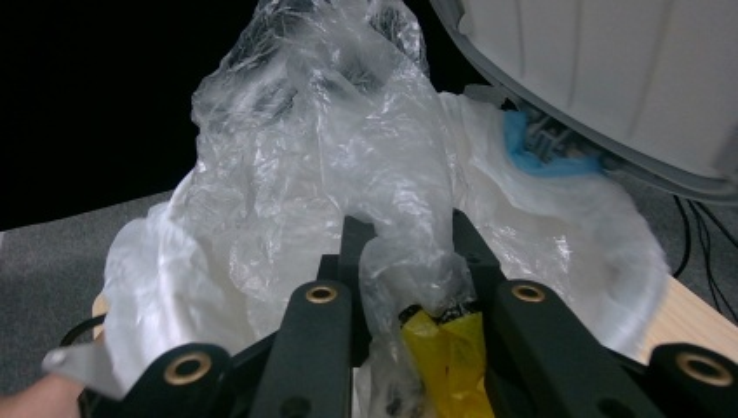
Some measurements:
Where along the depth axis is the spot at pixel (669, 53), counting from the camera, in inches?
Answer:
5.2 in
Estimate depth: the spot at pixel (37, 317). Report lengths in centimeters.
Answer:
104.8 cm
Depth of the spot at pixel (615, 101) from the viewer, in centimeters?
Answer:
16.4 cm
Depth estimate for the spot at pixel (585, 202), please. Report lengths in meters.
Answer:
0.184 m
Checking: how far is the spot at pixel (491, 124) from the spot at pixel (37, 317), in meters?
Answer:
1.341 m
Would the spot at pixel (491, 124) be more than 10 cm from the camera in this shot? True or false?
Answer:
true
